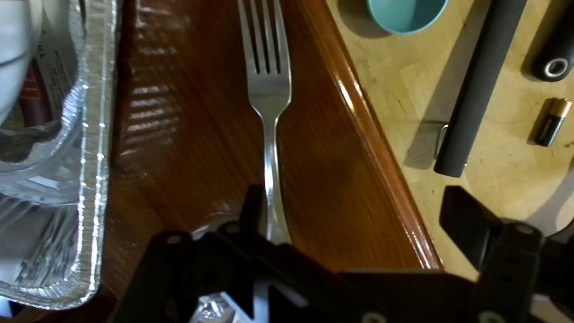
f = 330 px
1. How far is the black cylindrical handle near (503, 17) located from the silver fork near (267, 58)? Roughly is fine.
23 cm
